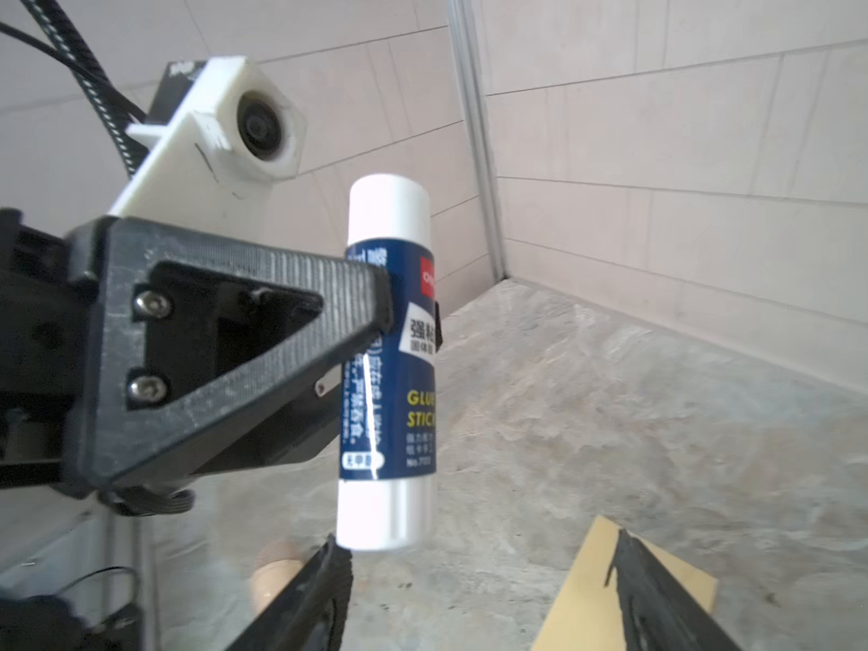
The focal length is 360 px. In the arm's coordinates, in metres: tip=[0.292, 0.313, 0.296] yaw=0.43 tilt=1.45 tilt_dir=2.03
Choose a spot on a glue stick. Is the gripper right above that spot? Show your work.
Glue stick: at (388, 361)
Where the gripper would land: below the image
Offset right in the image ≈ -0.014 m
Offset up in the image ≈ 0.024 m
Image right, in the arm's axes = (cos(yaw), sin(yaw)) = (cos(0.43), sin(0.43)) = (0.909, 0.417)
Image up, in the arm's axes = (-sin(yaw), cos(yaw)) = (-0.417, 0.909)
Move = offset right × image right + offset up × image up = -0.014 × (0.909, 0.417) + 0.024 × (-0.417, 0.909) = (-0.023, 0.016) m
Goal = tip + move = (0.292, 0.313) + (-0.023, 0.016) = (0.269, 0.329) m
Length of the move = √((-0.023)² + 0.016²) = 0.028 m
Lined up (within 0.02 m)? 0.028 ≥ 0.02, so no
